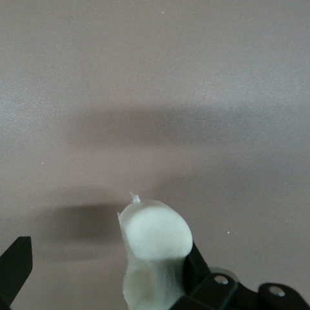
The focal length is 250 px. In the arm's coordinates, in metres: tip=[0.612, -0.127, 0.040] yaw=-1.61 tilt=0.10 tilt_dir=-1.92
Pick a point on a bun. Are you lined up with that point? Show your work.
Bun: pixel (157, 236)
Where the gripper would land: (103, 226)
Gap right in the image ≈ 0.028 m
Gap up in the image ≈ 0.024 m (measured in the arm's xy plane; from this camera angle, the point appears below the landing spot)
Image right, in the arm's axes = (cos(yaw), sin(yaw)) = (cos(-1.61), sin(-1.61)) = (-0.039, -0.999)
Image up, in the arm's axes = (-sin(yaw), cos(yaw)) = (0.999, -0.039)
Move = gap right · image right + gap up · image up = 0.028 · (-0.039, -0.999) + 0.024 · (0.999, -0.039) = (0.023, -0.029) m
New position = tip + move = (0.612, -0.127) + (0.023, -0.029) = (0.635, -0.156) m
Distance to move = √(0.023² + (-0.029)²) = 0.037 m
Lined up (within 0.02 m)? 0.037 ≥ 0.02, so no
